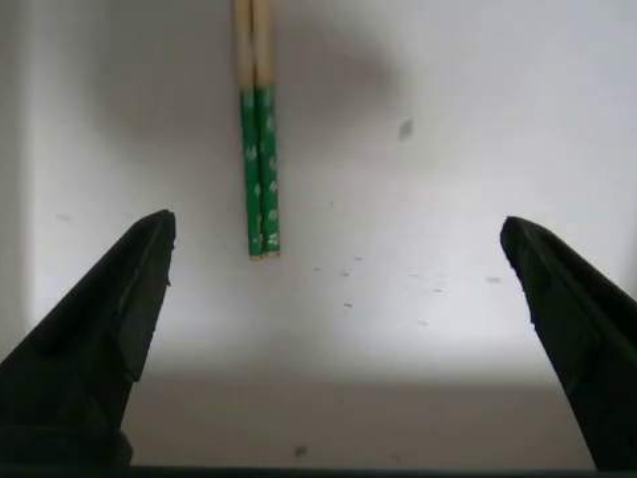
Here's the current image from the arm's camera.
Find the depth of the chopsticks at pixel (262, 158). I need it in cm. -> 19.9 cm.
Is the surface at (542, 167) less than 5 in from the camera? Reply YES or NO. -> NO.
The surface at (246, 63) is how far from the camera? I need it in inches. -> 7.5 in.
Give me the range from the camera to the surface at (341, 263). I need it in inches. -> 9.0 in.
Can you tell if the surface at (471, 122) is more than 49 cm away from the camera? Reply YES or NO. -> NO.
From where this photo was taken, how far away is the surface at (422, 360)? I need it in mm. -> 251 mm.
